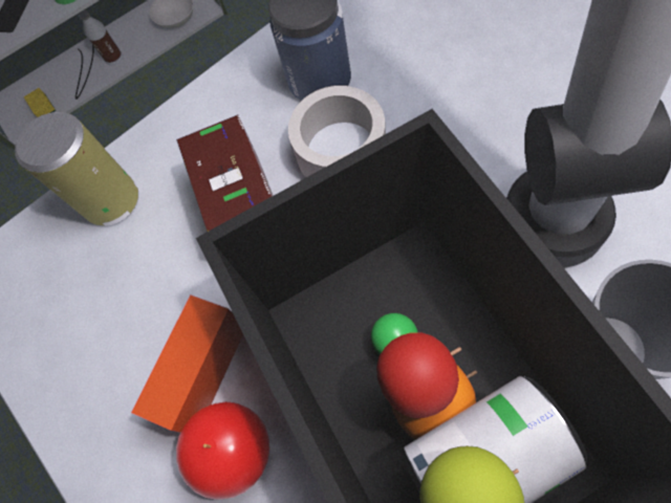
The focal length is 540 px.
How far away does the can at x=511, y=435 sit from the point where this was shot, in cm? Round it. Number only.
Answer: 36
How far away does the box at x=223, y=171 sit from the point where this was shot, in cm? Round it. Number only.
Answer: 52
How far away does the surface at x=367, y=65 sit from the point where this was shot, in cm? Round it. Number only.
Answer: 65
How far away does the surface at x=444, y=215 sit from the point where this was shot, in cm? Round it. Number only.
Answer: 49
How far away does the surface at x=212, y=349 sit from the point where this was shot, in cm? Round it. Number only.
Answer: 48
How far away does the surface at x=441, y=327 sit from the point where this was shot, in cm? Round it. Number only.
Answer: 51
Which is the far one, the surface at x=393, y=436 or the surface at x=534, y=498?
Answer: surface at x=393, y=436
Find the depth of the surface at x=578, y=239. Measure in cm. Round it. Number only.
Answer: 50
